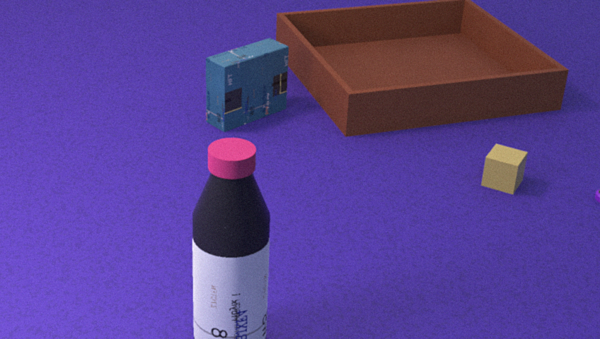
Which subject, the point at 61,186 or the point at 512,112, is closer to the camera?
the point at 61,186

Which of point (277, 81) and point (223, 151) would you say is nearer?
point (223, 151)

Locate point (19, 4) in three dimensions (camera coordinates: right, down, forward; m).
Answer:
(-0.369, -0.217, 1.245)

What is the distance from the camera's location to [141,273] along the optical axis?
0.75 m

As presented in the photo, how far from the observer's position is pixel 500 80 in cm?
99.3

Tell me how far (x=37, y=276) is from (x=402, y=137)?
15.86 inches

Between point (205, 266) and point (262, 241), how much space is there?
0.132 feet

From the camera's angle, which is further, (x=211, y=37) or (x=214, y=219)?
(x=211, y=37)

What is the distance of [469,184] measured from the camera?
0.89m

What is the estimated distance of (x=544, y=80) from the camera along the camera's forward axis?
1013mm

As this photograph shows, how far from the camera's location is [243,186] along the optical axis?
0.59 meters

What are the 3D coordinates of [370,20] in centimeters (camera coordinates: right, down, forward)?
(8.7, -18.3, 116.5)

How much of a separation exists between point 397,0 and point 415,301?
27.07 inches

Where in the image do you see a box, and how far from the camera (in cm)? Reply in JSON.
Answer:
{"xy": [246, 84], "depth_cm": 95.3}

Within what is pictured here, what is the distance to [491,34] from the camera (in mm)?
1146

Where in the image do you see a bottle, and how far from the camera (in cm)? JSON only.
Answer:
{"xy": [231, 246], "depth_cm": 60.0}

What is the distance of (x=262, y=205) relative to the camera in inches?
23.92

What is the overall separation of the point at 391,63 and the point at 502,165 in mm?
293

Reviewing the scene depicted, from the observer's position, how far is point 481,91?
991mm
